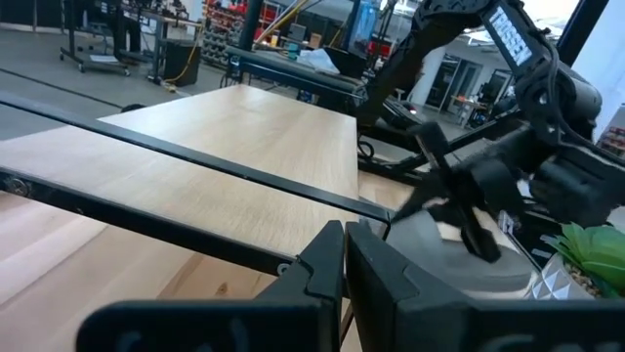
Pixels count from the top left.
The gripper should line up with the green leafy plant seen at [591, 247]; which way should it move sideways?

right

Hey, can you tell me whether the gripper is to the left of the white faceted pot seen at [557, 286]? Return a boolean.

true

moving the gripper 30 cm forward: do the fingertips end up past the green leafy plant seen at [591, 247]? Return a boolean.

true

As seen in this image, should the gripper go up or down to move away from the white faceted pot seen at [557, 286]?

up

